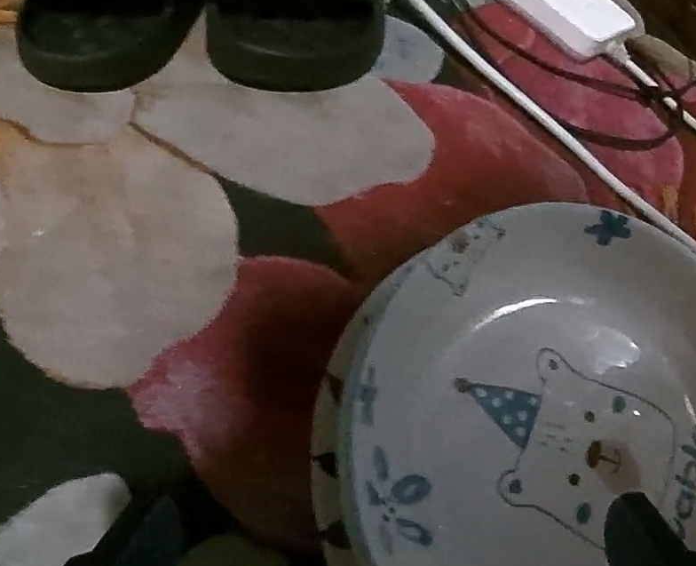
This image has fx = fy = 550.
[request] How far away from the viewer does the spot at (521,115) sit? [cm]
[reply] 29.4
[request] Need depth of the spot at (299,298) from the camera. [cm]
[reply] 21.4
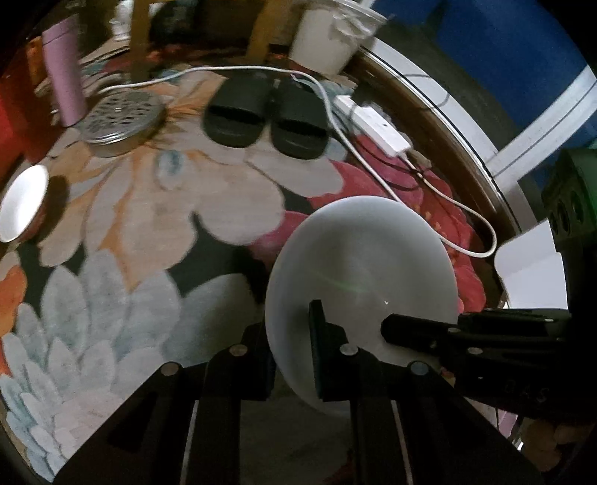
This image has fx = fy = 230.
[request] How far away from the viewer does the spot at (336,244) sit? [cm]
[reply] 12.3
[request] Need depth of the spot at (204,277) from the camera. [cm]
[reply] 21.6
